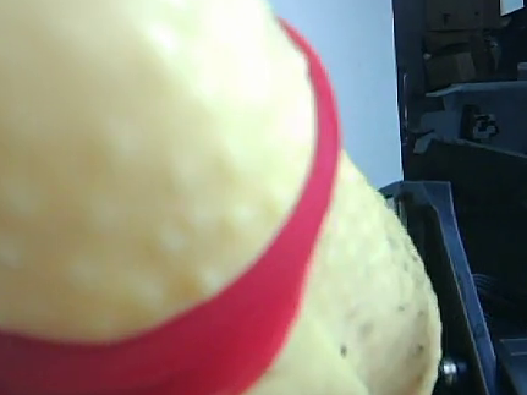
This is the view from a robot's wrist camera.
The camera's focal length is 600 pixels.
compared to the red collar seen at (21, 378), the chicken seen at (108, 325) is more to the right in this shot.
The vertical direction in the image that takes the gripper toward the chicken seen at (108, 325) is up.
